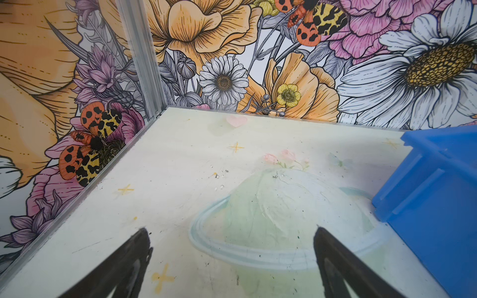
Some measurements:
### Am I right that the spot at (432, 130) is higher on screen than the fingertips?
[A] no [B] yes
[B] yes

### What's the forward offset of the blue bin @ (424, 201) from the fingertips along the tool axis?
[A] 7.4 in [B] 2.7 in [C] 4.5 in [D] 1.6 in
[B] 2.7 in

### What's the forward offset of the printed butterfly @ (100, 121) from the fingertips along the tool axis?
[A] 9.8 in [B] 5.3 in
[A] 9.8 in

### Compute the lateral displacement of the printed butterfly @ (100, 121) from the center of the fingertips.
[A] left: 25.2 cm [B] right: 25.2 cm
[A] left: 25.2 cm

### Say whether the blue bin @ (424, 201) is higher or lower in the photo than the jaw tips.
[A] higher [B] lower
[A] higher

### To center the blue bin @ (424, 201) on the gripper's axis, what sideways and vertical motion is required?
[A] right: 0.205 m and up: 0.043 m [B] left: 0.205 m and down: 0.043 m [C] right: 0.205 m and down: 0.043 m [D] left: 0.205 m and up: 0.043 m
[C] right: 0.205 m and down: 0.043 m

